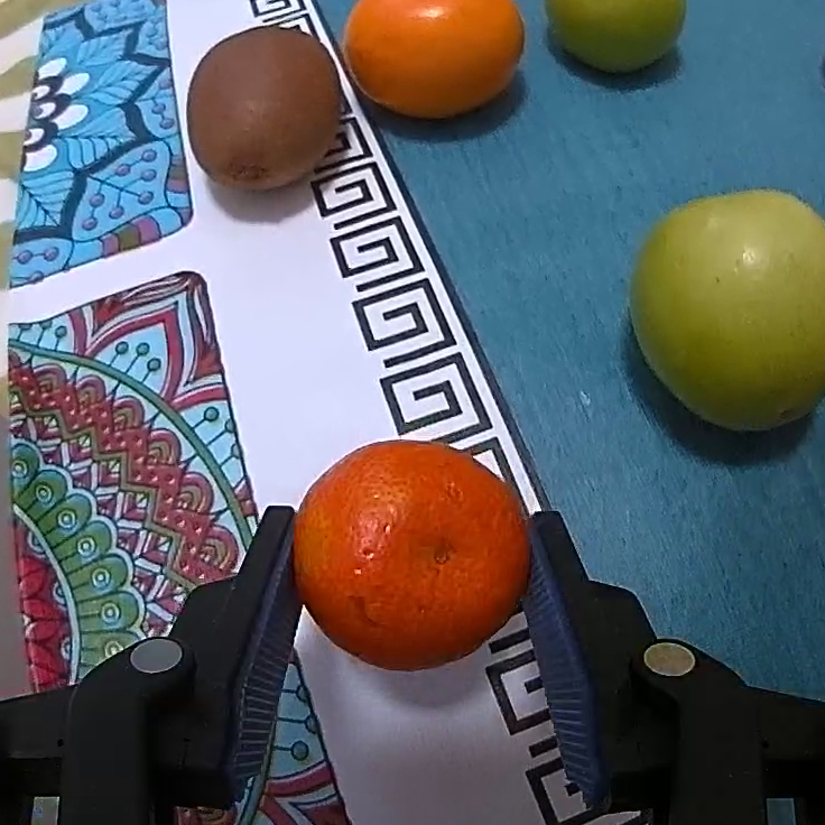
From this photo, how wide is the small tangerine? 3.6 cm.
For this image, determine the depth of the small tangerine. 9.5 cm.
